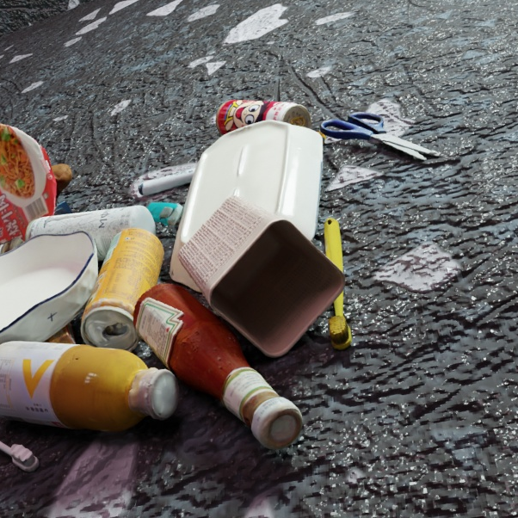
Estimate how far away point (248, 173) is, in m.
0.817
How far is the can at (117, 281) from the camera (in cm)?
76.9
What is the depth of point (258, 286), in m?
0.617
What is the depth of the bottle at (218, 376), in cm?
61.2
